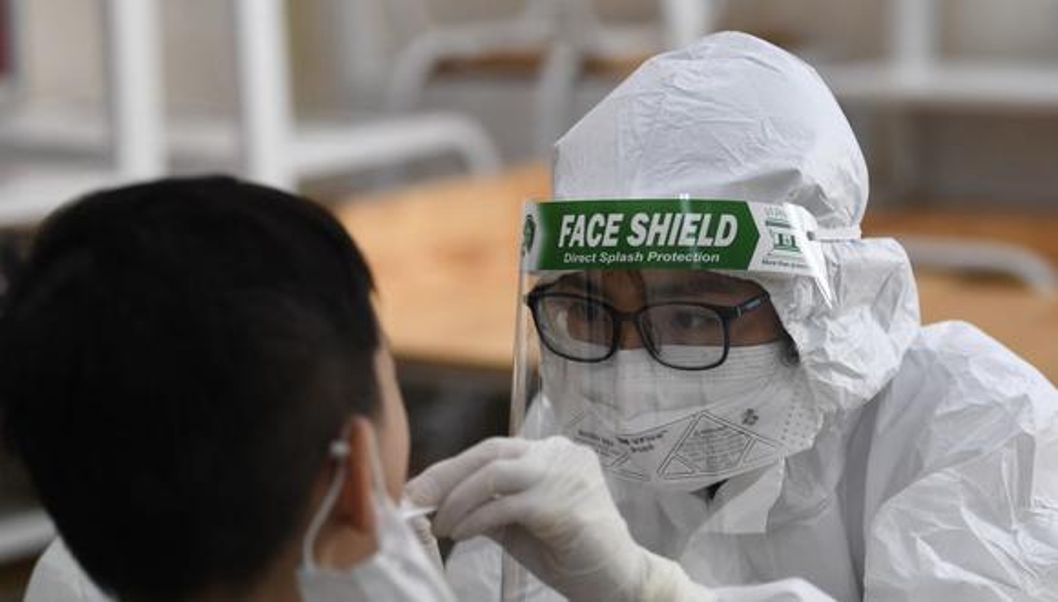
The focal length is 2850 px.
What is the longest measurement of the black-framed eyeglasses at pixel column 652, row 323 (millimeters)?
~131 mm
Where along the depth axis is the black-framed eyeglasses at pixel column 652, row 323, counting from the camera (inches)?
~64.2 in
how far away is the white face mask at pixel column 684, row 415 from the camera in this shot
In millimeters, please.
~1637 mm
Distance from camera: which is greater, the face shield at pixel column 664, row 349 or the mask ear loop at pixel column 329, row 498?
The face shield
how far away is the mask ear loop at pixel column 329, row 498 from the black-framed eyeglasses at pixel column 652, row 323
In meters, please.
~0.335 m
